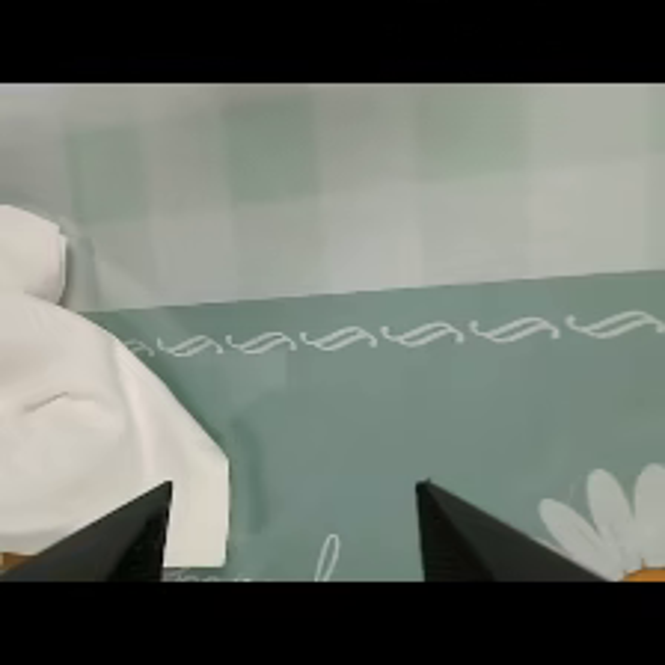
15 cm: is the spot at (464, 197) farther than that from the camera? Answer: yep
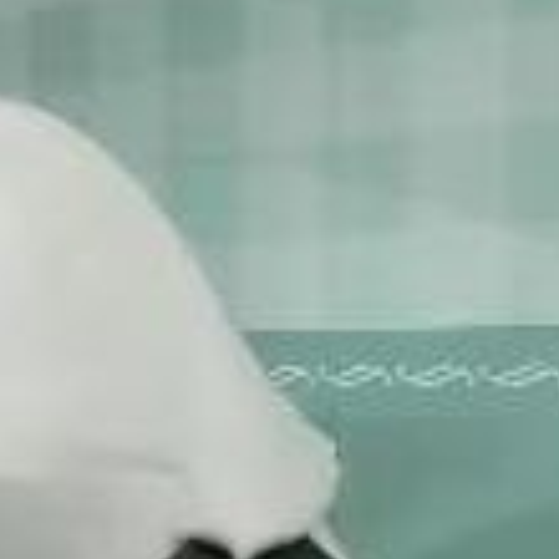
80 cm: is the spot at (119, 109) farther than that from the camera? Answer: nope
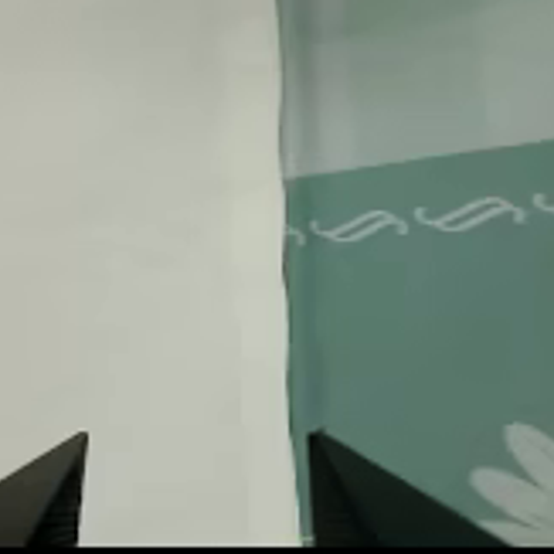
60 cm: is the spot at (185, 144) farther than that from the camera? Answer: nope
